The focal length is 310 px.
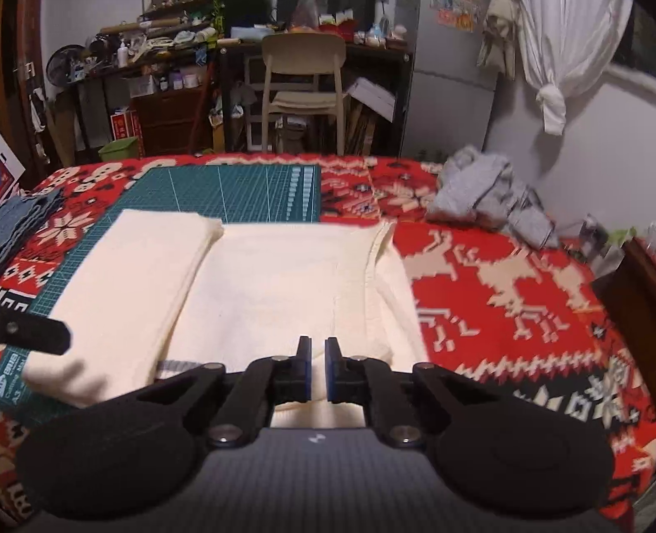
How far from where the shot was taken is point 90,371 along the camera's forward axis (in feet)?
0.49

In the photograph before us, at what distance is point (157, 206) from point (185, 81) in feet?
5.19

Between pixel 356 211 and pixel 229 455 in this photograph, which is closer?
pixel 229 455

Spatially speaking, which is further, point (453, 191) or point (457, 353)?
point (453, 191)

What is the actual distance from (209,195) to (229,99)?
1.34 metres

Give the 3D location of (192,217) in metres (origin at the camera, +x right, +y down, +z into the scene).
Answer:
(-0.130, -0.047, 0.273)

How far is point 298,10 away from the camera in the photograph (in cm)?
119.8

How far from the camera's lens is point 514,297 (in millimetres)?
259

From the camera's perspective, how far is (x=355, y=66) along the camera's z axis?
1422 mm

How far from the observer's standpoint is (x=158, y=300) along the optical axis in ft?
0.67

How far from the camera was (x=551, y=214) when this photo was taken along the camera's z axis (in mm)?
1114

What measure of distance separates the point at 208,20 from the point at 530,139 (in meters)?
1.93

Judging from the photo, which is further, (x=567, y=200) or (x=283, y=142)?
(x=283, y=142)

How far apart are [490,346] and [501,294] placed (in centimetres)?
7.0

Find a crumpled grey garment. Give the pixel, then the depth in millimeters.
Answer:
(489, 196), 339 millimeters

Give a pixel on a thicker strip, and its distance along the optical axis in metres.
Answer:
(130, 279), 0.212 metres

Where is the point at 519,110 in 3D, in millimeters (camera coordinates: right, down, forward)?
(1009, -815, 1222)

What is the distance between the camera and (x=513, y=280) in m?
0.28

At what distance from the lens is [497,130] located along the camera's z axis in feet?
4.72
